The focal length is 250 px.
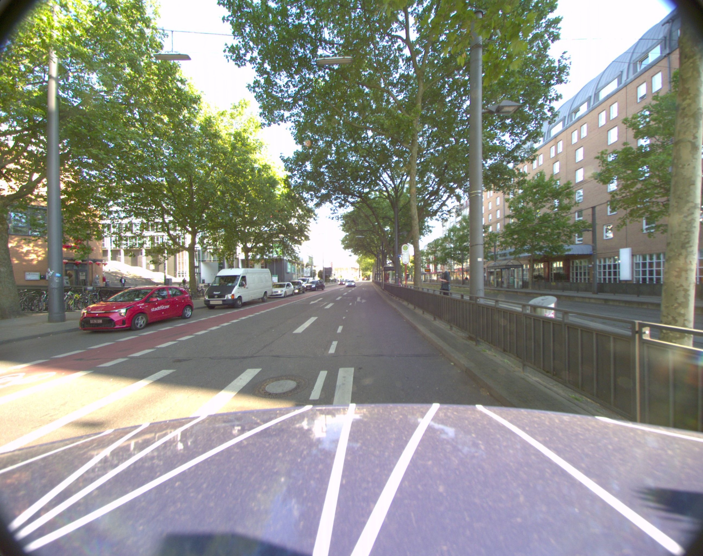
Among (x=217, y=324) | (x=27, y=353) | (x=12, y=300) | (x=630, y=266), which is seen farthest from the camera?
(x=630, y=266)

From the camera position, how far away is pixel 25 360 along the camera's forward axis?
5750mm

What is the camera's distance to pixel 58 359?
231 inches

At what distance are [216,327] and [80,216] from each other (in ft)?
34.3

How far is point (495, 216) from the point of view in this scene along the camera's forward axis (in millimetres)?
54403

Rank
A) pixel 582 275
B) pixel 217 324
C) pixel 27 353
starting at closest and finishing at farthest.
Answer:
pixel 27 353 → pixel 217 324 → pixel 582 275

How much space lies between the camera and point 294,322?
9801 millimetres

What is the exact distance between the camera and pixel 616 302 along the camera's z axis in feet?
43.0

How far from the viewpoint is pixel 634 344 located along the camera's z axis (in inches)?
79.2

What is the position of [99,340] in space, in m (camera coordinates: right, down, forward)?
(-7.91, 1.85, 7.70)

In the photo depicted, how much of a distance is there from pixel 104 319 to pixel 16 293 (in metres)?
7.64

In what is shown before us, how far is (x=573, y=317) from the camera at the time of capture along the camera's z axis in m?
10.2

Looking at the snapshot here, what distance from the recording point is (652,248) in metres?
24.9

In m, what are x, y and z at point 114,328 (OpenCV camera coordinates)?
(-7.50, 1.50, 7.76)

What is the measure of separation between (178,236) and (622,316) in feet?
107

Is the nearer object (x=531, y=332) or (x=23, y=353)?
(x=531, y=332)

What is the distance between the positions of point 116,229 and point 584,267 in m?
56.0

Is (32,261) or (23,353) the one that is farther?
(32,261)

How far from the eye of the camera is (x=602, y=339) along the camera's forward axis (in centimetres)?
223

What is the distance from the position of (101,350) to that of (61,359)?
0.74 metres

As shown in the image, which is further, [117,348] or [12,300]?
[12,300]

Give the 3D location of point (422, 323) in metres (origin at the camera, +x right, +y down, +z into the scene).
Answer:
(2.29, 1.41, 8.09)

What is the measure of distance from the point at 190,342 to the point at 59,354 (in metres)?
2.92
